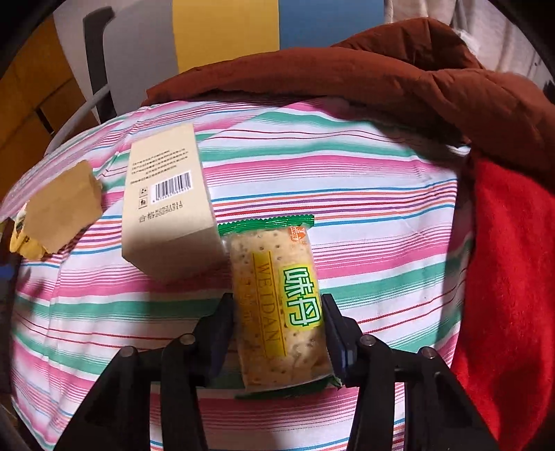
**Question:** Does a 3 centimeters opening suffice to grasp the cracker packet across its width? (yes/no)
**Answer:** No.

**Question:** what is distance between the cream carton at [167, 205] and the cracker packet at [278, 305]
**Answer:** 7.5 centimeters.

